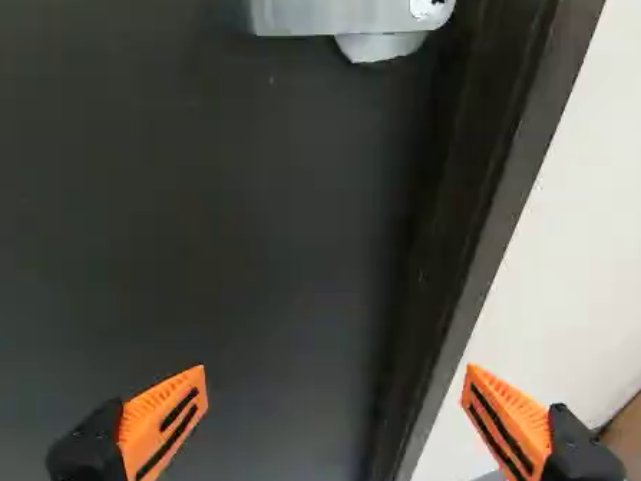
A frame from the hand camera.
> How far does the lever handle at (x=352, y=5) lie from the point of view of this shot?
0.202 m
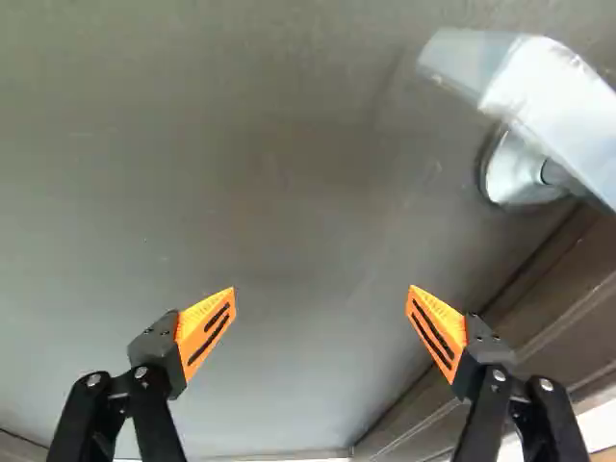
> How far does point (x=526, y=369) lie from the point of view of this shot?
0.209 m
